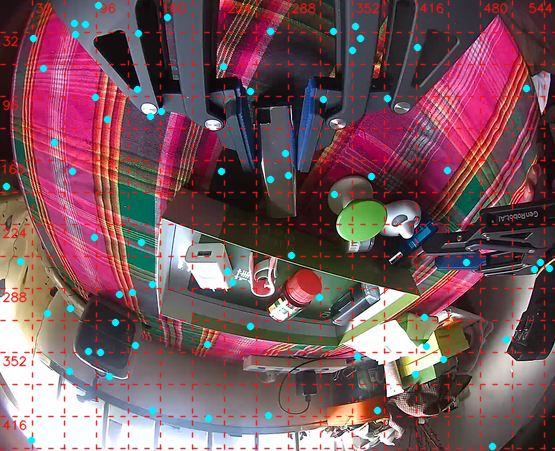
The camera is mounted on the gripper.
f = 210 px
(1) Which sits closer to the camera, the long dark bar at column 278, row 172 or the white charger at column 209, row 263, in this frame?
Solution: the long dark bar
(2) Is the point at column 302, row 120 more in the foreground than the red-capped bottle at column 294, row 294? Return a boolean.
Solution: true
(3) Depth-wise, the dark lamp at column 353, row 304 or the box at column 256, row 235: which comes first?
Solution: the box
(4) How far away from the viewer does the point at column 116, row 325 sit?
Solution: 9.8in
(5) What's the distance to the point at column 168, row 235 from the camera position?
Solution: 5.9in
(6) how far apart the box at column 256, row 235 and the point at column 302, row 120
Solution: 3.1in
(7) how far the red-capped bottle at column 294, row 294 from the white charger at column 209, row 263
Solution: 3.0in
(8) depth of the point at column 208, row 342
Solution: 13.9in
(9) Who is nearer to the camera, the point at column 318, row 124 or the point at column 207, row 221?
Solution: the point at column 318, row 124
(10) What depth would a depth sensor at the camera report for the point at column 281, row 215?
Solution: 5.7in
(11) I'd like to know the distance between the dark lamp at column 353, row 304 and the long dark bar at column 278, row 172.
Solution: 6.3in
